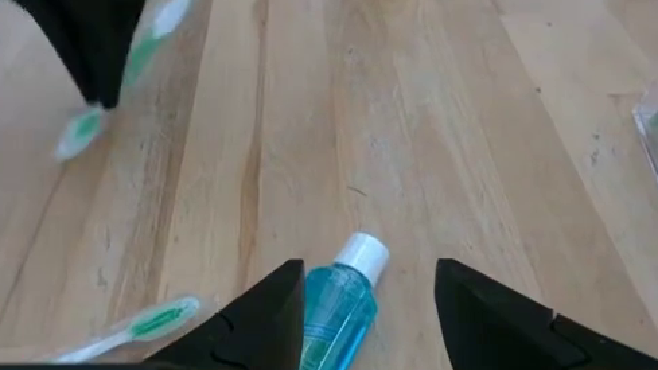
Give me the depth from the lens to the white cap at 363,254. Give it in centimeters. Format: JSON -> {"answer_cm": 20}
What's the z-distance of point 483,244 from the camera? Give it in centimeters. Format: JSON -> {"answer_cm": 23}
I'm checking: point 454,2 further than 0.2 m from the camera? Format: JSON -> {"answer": true}
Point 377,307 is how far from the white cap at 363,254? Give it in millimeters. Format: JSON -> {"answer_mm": 25}
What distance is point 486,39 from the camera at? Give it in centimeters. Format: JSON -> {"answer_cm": 34}
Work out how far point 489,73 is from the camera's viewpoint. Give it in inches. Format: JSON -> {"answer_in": 12}
